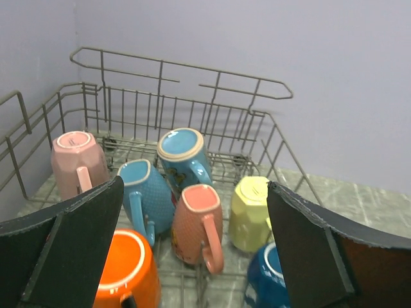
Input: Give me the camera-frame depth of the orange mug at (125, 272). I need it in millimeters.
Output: The orange mug at (125, 272) sits about 260 mm away.
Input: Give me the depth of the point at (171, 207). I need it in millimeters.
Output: The point at (171, 207) sits about 391 mm away.
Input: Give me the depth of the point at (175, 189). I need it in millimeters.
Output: The point at (175, 189) sits about 468 mm away.
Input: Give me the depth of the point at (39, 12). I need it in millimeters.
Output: The point at (39, 12) sits about 393 mm away.
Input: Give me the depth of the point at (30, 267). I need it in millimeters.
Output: The point at (30, 267) sits about 72 mm away.
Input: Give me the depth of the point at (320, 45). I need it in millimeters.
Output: The point at (320, 45) sits about 520 mm away.
